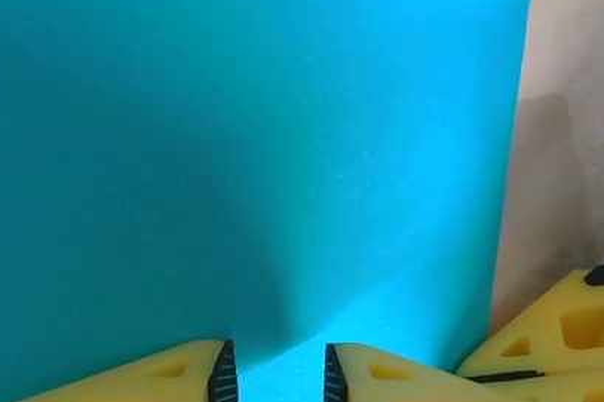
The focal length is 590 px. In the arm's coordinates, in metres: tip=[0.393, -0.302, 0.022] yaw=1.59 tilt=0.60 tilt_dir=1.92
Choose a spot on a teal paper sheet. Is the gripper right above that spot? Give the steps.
Teal paper sheet: pixel (189, 54)
Spot straight below the gripper: (263, 354)
Gap right in the picture ≈ -0.012 m
Gap up in the picture ≈ 0.051 m
Picture right, in the arm's axes = (cos(yaw), sin(yaw)) = (cos(1.59), sin(1.59)) = (-0.019, 1.000)
Picture up, in the arm's axes = (-sin(yaw), cos(yaw)) = (-1.000, -0.019)
Move = gap right × picture right + gap up × picture up = -0.012 × (-0.019, 1.000) + 0.051 × (-1.000, -0.019) = (-0.051, -0.013) m
Goal = tip + move = (0.393, -0.302) + (-0.051, -0.013) = (0.342, -0.315) m
Distance to move = √((-0.051)² + (-0.013)²) = 0.053 m
Lined up (within 0.02 m)? 0.053 ≥ 0.02, so no
